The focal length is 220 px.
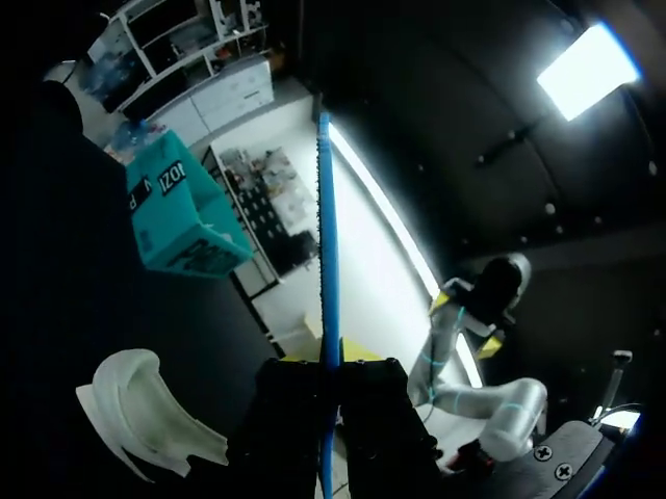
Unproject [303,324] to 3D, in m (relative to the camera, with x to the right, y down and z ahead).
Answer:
(-0.420, 0.966, 2.915)

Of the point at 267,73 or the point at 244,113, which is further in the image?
the point at 244,113

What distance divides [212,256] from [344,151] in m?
3.06

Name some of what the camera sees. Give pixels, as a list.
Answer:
- sneaker [145, 415]
- insole [328, 251]

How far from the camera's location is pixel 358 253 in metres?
3.22

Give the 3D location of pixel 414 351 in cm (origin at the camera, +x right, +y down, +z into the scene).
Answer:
(130.9, 157.0, 314.9)

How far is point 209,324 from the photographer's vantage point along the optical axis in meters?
0.46

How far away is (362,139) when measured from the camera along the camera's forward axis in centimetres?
327.4

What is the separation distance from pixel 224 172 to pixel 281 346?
2728 mm

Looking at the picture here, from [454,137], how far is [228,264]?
2640 mm

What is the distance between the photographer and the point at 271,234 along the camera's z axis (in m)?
2.75

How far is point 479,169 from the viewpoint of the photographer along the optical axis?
1984mm

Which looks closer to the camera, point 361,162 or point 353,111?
point 361,162

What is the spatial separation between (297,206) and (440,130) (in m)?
2.18

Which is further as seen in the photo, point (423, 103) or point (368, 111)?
point (368, 111)

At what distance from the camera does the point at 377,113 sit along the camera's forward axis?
289.7 centimetres

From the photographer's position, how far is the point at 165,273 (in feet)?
1.23

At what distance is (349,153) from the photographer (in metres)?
3.02
